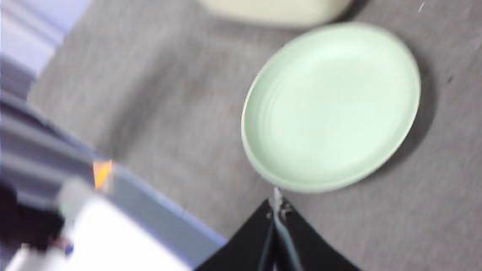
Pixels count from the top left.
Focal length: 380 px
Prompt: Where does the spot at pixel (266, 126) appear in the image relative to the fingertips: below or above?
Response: above

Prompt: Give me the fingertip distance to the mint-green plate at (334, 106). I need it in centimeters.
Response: about 30 cm

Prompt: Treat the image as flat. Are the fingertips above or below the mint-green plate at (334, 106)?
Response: below

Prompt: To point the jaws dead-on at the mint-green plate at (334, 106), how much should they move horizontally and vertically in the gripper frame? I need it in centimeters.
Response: 7 cm right, then 5 cm down

